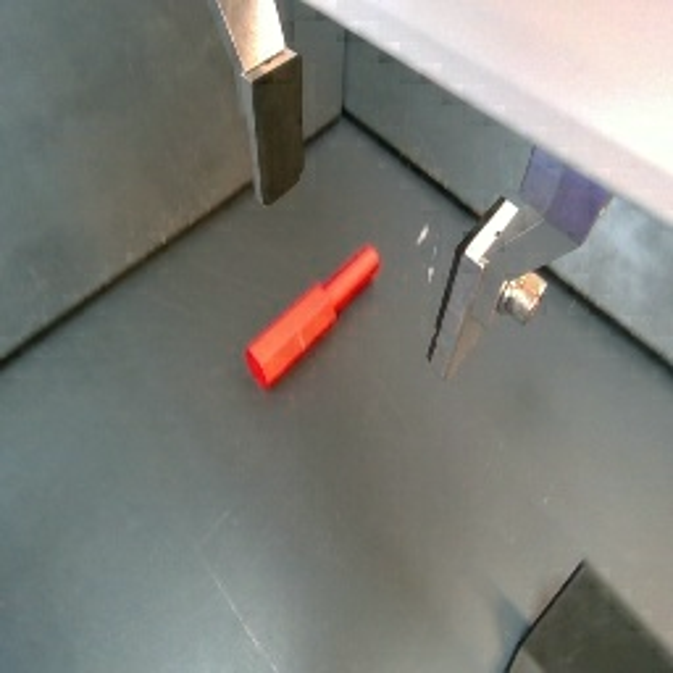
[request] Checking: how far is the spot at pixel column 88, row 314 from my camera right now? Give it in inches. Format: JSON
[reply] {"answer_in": 10.3}
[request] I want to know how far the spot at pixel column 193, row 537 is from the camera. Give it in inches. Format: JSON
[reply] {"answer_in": 8.0}
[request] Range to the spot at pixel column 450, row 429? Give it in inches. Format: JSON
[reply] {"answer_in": 9.4}
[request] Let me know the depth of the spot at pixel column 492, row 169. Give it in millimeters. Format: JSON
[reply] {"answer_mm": 309}
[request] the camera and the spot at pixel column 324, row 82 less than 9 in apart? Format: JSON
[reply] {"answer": false}
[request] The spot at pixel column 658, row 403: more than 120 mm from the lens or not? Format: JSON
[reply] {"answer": true}
